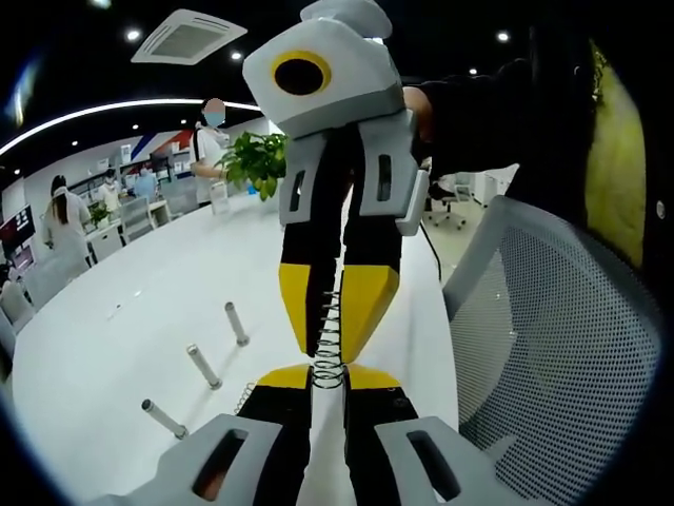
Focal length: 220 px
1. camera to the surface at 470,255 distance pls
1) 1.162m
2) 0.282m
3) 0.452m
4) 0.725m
2
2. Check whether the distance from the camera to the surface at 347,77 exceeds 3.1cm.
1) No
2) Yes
2
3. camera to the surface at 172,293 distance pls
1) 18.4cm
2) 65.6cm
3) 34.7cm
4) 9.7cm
3
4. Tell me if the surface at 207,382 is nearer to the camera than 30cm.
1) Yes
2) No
1
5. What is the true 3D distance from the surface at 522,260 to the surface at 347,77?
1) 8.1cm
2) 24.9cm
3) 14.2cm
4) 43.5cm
2
